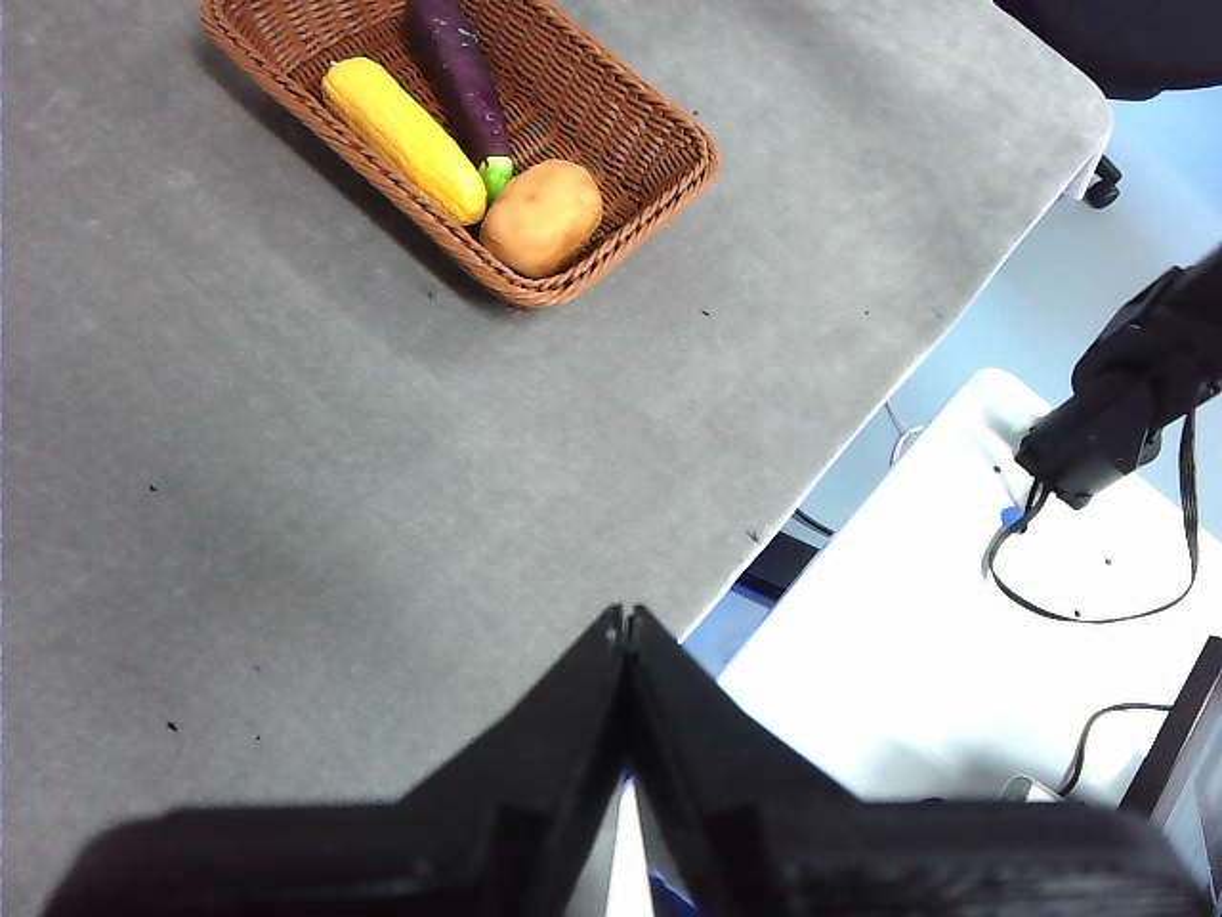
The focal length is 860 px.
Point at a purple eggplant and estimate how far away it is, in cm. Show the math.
Pixel: (461, 65)
Edges: (443, 104), (492, 78)
Span in the image = sqrt((492 - 443)^2 + (104 - 78)^2) = 55 px
True span: about 3.8 cm
Depth = focal length * true span / span in the image = 860 * 3.8 / 55 = 59.4 cm
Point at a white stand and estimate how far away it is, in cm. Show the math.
Pixel: (955, 652)
Edges: (850, 517), (1093, 712)
Span in the image = sqrt((1093 - 850)^2 + (712 - 517)^2) = 312 px
True span: about 18.6 cm
Depth = focal length * true span / span in the image = 860 * 18.6 / 312 = 51.3 cm
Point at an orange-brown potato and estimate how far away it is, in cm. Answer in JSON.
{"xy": [539, 214], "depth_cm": 54.5}
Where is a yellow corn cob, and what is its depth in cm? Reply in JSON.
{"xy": [403, 140], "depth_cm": 53.9}
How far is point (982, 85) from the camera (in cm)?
77.9
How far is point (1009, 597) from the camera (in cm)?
55.3
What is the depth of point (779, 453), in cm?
55.4
